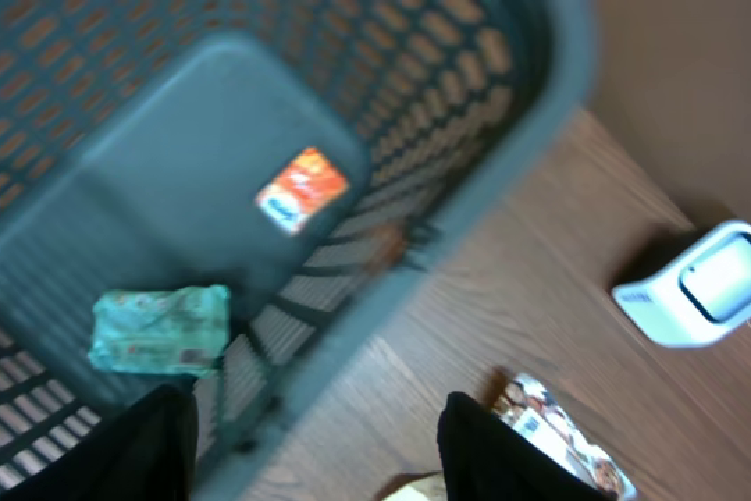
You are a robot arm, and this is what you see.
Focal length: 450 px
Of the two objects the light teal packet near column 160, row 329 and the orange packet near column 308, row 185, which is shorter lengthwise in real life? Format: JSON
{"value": "orange packet"}
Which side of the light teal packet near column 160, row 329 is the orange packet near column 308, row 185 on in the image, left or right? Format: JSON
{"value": "right"}
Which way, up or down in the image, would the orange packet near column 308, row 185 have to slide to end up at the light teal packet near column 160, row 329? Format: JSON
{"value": "down"}
